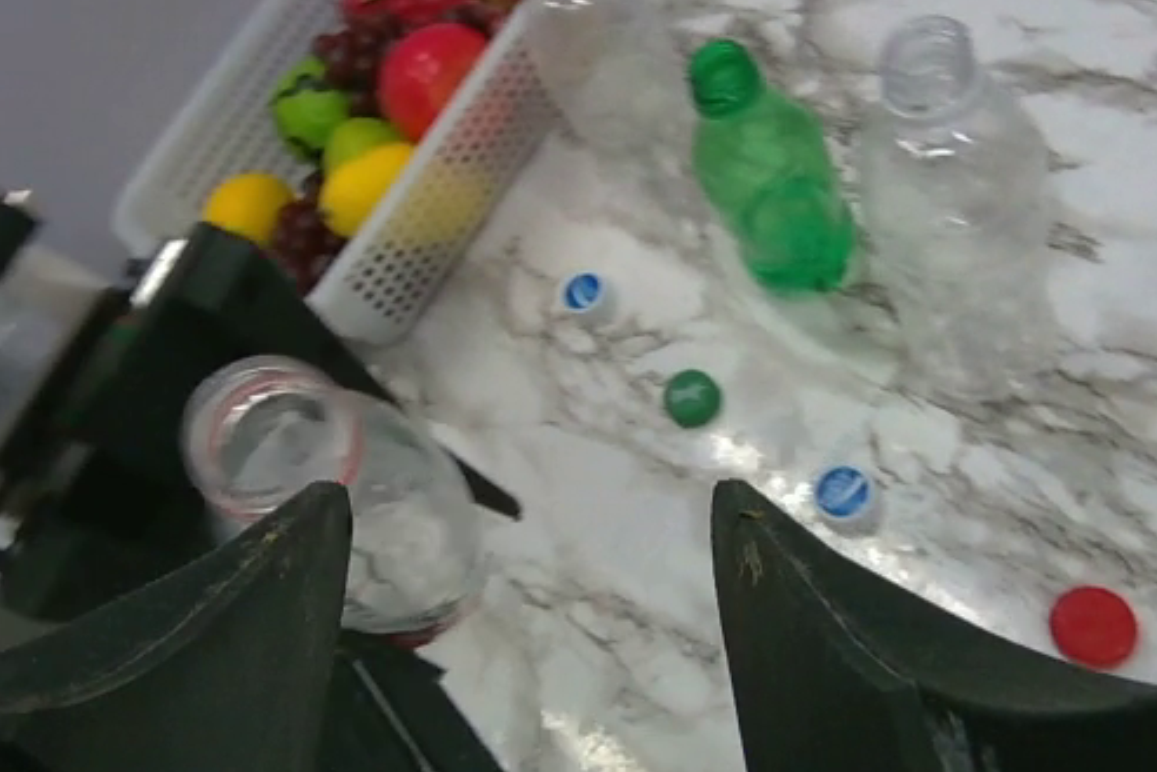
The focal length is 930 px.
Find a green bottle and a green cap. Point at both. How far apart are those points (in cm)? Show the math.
Green bottle: pixel (765, 172), depth: about 40.9 cm
Green cap: pixel (725, 71), depth: about 38.3 cm
Offset in the image plane: about 4.3 cm
Depth offset = 40.9 - 38.3 = 2.6 cm
Distance = sqrt(offset in the image plane^2 + depth offset^2) = sqrt(4.3^2 + 2.6^2) = 5.0 cm
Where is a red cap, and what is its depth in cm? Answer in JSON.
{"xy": [1094, 629], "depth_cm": 36.3}
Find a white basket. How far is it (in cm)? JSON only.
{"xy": [495, 123], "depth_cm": 58.5}
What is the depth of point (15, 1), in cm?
61.6
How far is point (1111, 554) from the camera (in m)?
0.381
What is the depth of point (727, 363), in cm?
50.3
